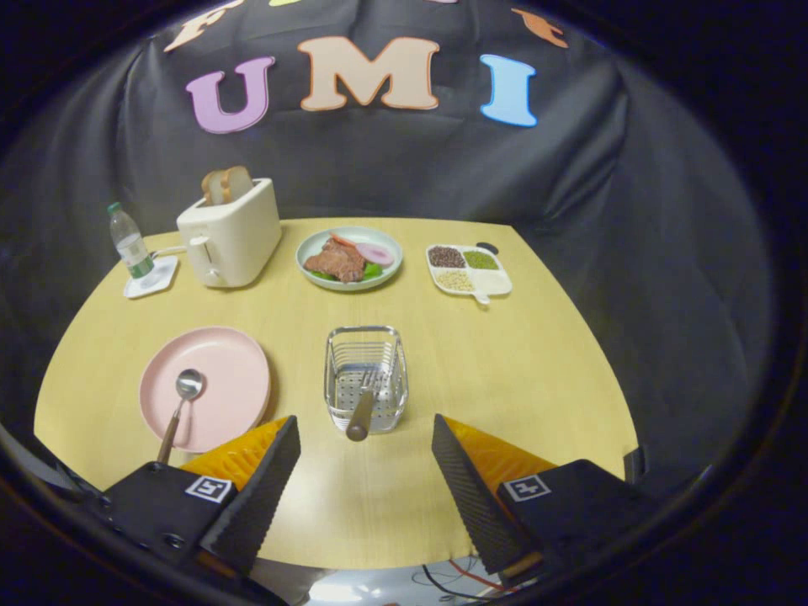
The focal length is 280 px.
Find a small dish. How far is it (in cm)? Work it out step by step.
Location: (358, 234)
Edge pixels: (295, 258), (401, 258)
Span in pixels = 401 - 295 = 106 px
Actual span ≈ 21.1 cm
Distance from the camera = focal length * actual span / span in pixels = 280 * 21.1 / 106 = 55.7 cm
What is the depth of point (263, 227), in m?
0.49
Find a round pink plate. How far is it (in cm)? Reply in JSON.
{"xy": [217, 350], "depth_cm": 36.1}
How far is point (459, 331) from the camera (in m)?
0.42
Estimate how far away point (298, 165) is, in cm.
65.6
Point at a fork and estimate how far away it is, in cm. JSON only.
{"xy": [363, 411], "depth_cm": 18.8}
